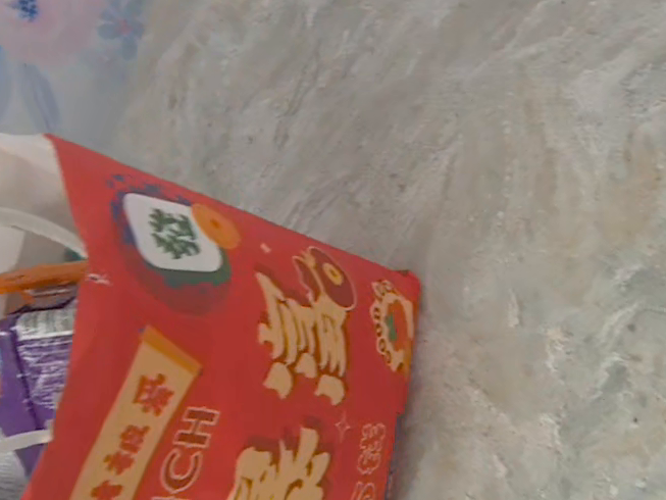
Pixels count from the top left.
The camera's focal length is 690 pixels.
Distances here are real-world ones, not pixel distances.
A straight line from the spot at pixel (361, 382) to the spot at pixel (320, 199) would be 8.5 in long.
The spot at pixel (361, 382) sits 15.6 in from the camera.
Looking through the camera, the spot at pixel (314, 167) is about 23.4 in away.
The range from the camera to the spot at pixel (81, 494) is 10.7 in.
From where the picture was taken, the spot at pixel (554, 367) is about 16.1 in away.
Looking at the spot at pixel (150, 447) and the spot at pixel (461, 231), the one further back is the spot at pixel (461, 231).
